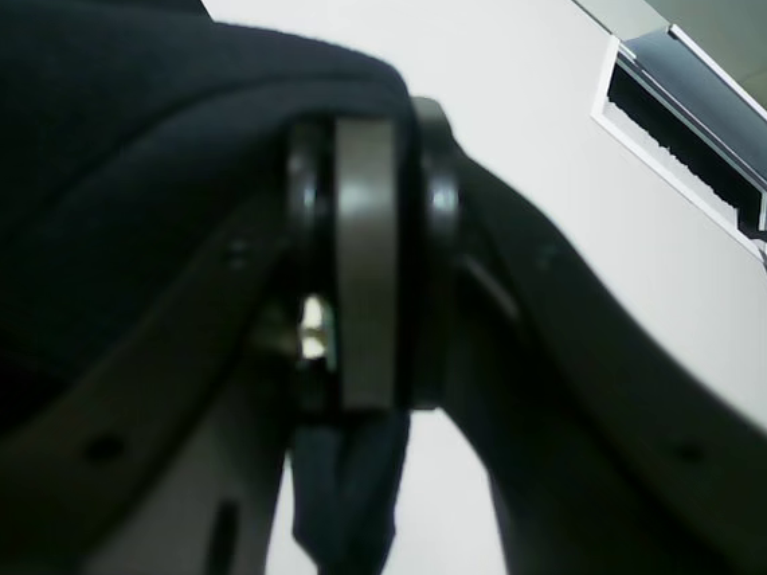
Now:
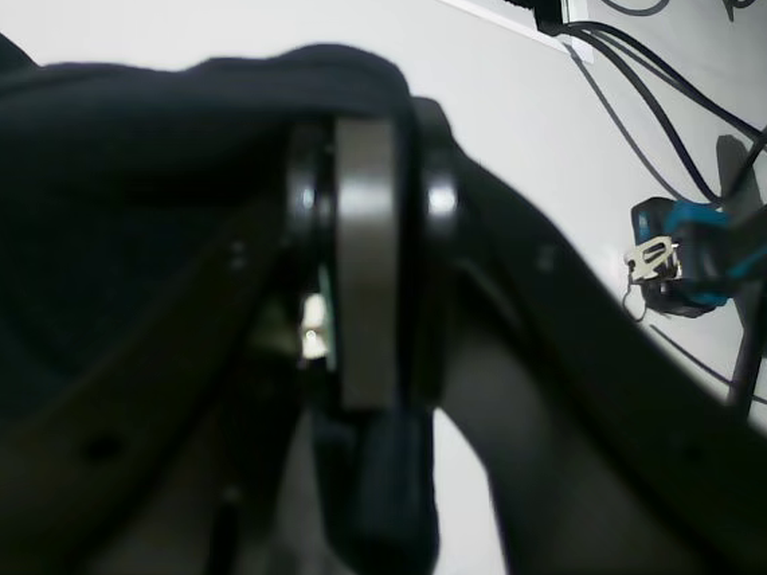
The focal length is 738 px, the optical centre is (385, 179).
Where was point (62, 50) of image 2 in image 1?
hidden
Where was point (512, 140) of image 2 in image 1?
[698, 329]
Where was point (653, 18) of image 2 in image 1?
out of view
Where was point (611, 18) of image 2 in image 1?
out of view
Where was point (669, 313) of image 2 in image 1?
out of view
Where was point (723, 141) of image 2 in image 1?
out of view
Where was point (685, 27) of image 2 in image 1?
out of view
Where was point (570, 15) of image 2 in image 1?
out of view
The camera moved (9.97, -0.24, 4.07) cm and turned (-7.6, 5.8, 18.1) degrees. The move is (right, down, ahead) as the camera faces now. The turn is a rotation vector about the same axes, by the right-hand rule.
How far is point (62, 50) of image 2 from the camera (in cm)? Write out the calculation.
In image 1: hidden, so can't triangulate
Estimated depth ≈ 40.1 cm
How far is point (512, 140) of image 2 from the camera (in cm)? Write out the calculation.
In image 1: (698, 329)
Lens distortion: small
Corrected for the turn = (698, 329) rotated by (7.6, -5.8, -18.1) degrees = (626, 139)
Shift in x = 626 - 512 = 114 px
Pixels from centre = 626 - 385 = 241 px
Depth = (focal length × move right - pixels from centre × move ahead) / shift = (738 × 9.97 - 241 × 4.07) / 114 = (7357.86 - 980.87) / 114 = 6376.99 / 114 = 55.9 cm
